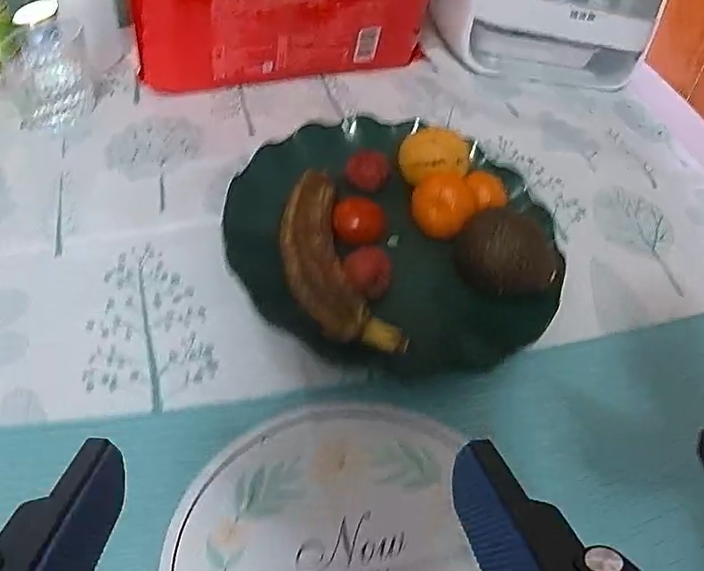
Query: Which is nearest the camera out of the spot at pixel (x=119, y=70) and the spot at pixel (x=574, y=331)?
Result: The spot at pixel (x=574, y=331) is closer to the camera.
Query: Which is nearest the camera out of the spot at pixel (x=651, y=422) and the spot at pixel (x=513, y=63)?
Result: The spot at pixel (x=651, y=422) is closer to the camera.
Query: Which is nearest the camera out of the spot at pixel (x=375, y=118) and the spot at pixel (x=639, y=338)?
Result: The spot at pixel (x=639, y=338) is closer to the camera.
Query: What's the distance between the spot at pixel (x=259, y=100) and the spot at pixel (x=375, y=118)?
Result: Estimated: 117 millimeters.
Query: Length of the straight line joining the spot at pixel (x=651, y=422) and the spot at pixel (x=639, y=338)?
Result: Around 69 millimeters, point to point.
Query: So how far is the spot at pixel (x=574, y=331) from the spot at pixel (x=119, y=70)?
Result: It's about 490 millimeters.
